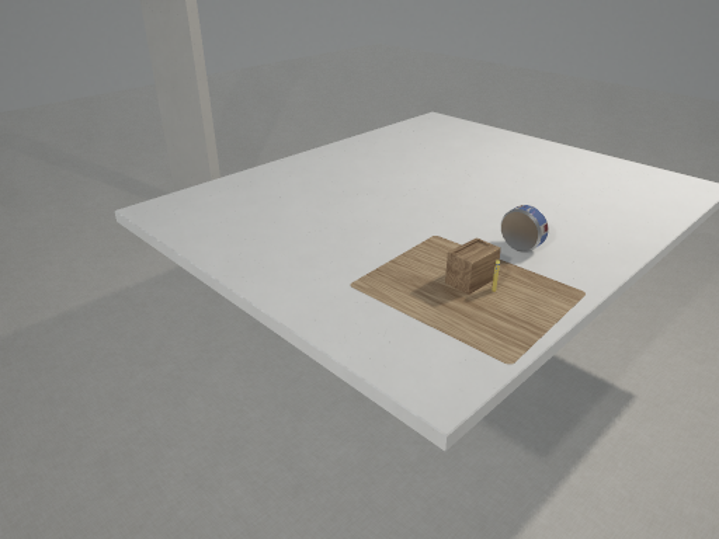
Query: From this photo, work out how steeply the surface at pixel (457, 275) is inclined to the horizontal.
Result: about 90 degrees
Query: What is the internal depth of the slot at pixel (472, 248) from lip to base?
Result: about 0.3 cm
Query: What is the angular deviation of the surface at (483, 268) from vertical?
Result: about 0 degrees
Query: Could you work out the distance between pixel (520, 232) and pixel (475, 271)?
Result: about 17.8 cm
